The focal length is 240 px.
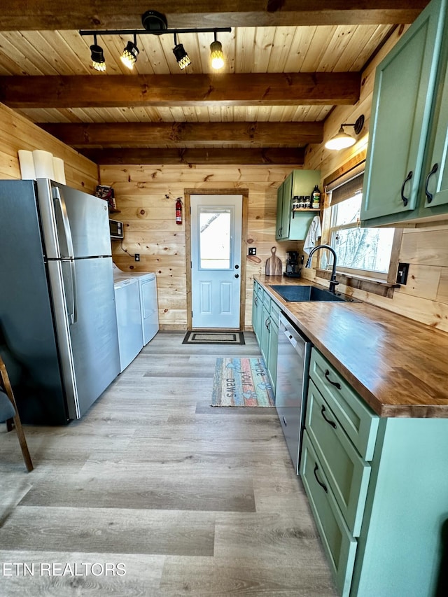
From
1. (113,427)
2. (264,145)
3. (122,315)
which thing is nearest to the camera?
(113,427)

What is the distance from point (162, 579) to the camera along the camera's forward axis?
99 centimetres

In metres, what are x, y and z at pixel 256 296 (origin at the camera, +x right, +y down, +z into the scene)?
(0.45, -0.03, 3.25)

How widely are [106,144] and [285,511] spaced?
13.3 feet

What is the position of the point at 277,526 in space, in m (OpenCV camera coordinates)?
(0.27, 1.14, 1.18)

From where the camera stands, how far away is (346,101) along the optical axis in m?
2.02

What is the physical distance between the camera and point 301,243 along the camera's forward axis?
359 cm

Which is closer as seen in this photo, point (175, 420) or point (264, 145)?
point (175, 420)

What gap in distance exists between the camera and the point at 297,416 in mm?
1359

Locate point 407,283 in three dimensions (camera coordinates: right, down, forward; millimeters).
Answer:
(1120, -90, 1446)

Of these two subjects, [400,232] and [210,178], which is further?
[210,178]

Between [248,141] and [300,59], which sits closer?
[300,59]

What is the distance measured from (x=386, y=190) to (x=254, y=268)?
2.62 m

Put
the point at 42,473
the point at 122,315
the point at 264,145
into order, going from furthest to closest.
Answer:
the point at 264,145
the point at 122,315
the point at 42,473

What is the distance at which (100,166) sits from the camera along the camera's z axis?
3586 mm

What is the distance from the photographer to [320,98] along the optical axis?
2.01m

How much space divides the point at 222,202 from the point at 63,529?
3658 millimetres

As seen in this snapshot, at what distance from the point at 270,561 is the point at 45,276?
2028mm

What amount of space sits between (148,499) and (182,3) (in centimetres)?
271

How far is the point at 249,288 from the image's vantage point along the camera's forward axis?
12.6ft

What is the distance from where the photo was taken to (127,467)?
4.91 ft

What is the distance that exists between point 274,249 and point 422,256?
2437 millimetres

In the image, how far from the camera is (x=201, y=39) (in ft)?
5.52
